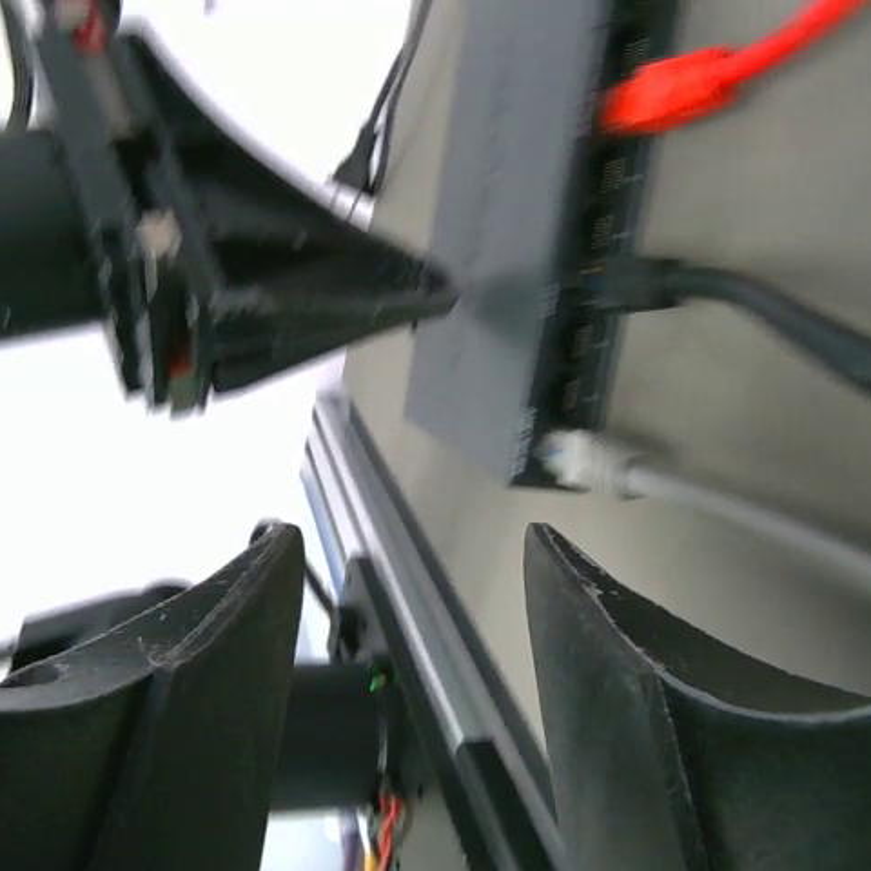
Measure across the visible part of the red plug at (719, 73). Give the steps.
True size ≈ 5.3 cm
Opposite edges: (600, 119), (834, 29)
Apparent size = √((834 − 600)² + (119 − 29)²) = 251 px
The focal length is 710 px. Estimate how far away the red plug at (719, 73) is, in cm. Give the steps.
Distance = focal length × true size ÷ apparent size = 710 × 5.3 ÷ 251 = 15.0 cm
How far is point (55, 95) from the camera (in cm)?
17.2
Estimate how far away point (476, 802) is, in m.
0.238
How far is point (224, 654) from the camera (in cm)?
8.7
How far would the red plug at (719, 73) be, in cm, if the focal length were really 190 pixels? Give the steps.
Distance = focal length × true size ÷ apparent size = 190 × 5.3 ÷ 251 = 4.0 cm
